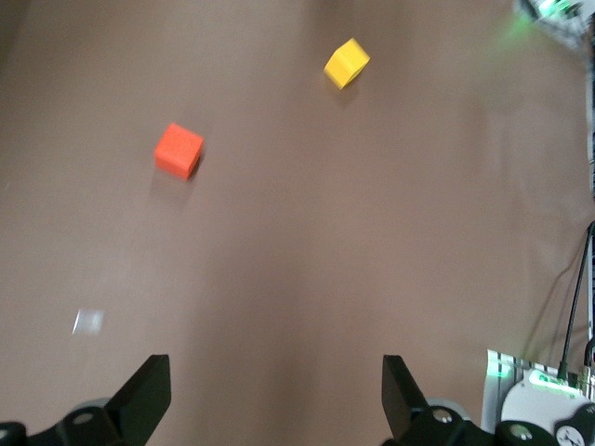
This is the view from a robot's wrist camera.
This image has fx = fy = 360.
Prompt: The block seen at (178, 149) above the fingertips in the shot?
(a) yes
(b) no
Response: a

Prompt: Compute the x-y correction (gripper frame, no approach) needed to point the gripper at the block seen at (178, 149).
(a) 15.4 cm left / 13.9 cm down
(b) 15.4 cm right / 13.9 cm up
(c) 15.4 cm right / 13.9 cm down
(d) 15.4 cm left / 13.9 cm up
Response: d

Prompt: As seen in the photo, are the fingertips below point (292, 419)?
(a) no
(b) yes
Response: a

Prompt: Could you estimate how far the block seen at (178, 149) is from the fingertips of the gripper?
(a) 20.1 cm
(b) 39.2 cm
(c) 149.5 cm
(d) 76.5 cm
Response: b

